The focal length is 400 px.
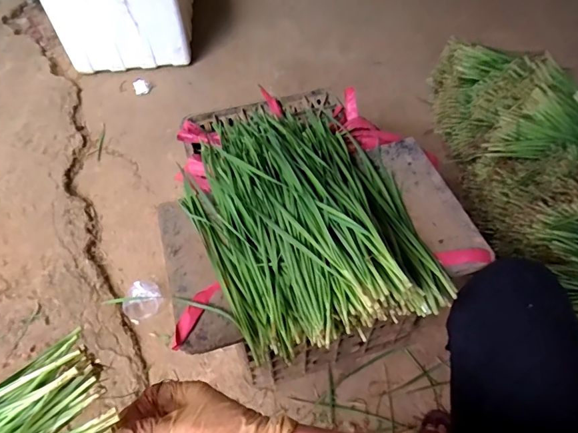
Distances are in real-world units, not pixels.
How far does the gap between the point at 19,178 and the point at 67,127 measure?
0.711 ft

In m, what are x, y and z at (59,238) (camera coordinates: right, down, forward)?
(-0.514, 0.050, 0.907)

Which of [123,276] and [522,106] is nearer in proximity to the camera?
[522,106]

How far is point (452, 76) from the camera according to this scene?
1015 millimetres

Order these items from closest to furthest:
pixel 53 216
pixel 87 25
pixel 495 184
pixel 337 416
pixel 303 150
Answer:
pixel 303 150
pixel 337 416
pixel 495 184
pixel 53 216
pixel 87 25

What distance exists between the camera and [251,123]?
0.706 metres

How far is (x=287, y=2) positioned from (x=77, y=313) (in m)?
1.407

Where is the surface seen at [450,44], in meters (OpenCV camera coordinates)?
(0.462, -0.491, 1.155)

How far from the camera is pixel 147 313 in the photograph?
835 mm

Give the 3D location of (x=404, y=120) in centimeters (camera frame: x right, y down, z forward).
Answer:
(34.2, -28.5, 119.7)

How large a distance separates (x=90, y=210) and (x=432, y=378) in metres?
0.855

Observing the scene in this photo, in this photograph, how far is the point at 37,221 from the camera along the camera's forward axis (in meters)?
0.928

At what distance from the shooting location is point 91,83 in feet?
4.241

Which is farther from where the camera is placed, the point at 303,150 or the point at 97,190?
the point at 97,190

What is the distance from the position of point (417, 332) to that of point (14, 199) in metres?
0.960

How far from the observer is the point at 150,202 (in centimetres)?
101.5

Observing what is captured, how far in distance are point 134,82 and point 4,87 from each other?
1.239 ft

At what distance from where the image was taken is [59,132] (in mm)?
1134

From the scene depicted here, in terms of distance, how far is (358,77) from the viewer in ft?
4.077

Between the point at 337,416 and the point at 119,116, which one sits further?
the point at 119,116

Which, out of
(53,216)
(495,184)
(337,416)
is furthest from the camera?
(53,216)

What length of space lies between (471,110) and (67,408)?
2.845 ft

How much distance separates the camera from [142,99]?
1.242m
